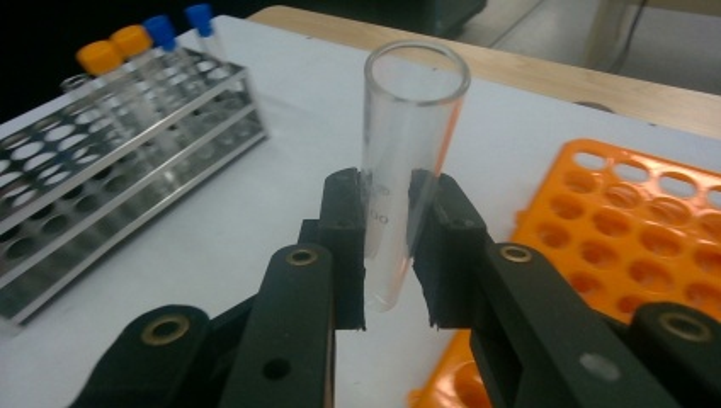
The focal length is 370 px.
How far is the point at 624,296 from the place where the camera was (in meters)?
0.166

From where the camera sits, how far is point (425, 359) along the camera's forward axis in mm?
206

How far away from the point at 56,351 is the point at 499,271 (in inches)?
11.47

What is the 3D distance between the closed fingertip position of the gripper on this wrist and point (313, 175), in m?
0.212

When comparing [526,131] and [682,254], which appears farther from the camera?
[526,131]

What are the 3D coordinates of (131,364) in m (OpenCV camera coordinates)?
(-0.032, 0.023, 0.052)

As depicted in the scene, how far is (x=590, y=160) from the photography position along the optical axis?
0.239 m

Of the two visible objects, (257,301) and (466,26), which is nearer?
(257,301)

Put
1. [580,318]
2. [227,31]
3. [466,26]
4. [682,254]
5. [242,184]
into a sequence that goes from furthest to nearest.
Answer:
1. [466,26]
2. [227,31]
3. [242,184]
4. [682,254]
5. [580,318]

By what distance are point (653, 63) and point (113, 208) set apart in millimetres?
1809

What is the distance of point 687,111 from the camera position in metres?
0.340

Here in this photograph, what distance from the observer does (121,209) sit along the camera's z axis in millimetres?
276

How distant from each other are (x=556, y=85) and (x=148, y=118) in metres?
0.390

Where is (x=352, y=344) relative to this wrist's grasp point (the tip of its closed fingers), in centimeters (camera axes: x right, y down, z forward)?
(-1.3, 7.6, 10.5)

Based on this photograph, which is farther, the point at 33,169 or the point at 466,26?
the point at 466,26

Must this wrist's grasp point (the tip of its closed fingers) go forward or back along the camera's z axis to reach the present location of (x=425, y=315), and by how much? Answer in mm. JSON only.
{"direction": "forward", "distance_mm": 111}

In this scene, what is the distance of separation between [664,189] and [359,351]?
194 millimetres

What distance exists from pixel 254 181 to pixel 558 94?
0.319m

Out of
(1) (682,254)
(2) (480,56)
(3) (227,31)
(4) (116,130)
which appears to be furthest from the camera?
(3) (227,31)

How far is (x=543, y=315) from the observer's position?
57 millimetres

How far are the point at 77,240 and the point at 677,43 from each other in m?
1.888

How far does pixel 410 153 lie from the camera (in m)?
0.068

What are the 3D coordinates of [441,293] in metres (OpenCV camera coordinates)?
(0.018, 0.020, 0.082)

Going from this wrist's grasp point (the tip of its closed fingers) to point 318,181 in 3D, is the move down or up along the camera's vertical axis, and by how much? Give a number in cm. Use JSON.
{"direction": "up", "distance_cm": 2.6}

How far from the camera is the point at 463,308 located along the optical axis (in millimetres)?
84

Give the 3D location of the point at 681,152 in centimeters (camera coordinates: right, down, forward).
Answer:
(24.8, -4.0, 28.3)

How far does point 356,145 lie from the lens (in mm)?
336
